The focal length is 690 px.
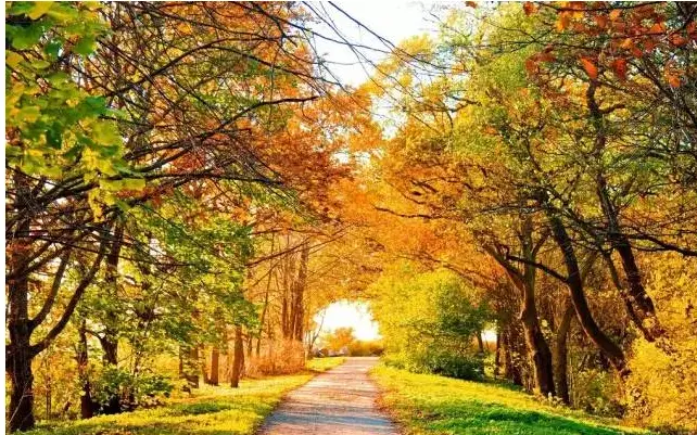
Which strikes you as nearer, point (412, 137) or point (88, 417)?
point (88, 417)

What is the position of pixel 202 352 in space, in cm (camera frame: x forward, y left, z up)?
(1780, 378, -349)

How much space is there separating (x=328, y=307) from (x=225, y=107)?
36.2m

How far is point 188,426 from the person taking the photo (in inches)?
431

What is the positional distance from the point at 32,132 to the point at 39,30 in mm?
366

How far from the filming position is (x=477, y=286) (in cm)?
2542

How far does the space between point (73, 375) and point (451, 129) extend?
9.47 metres

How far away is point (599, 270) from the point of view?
24.3 m

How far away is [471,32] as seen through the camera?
15.5 metres

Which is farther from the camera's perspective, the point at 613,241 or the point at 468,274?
the point at 468,274

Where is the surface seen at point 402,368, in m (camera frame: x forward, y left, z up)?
(27.73, -2.17, -6.09)

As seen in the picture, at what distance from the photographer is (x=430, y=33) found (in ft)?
50.0

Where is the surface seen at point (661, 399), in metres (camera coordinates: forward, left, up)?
(12.88, -5.87, -3.42)

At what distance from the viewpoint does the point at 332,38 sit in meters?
3.78

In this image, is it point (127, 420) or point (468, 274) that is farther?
point (468, 274)

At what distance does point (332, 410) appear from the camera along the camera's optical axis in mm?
14000

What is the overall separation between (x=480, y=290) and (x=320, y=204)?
1493 centimetres

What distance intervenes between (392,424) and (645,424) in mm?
6568

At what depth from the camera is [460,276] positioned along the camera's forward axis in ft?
80.3

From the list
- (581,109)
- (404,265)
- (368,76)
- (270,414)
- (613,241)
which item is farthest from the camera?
(404,265)

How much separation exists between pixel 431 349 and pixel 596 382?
573 centimetres

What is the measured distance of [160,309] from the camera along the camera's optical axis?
11.4 metres

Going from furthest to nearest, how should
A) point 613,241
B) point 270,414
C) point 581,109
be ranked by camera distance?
point 270,414, point 581,109, point 613,241
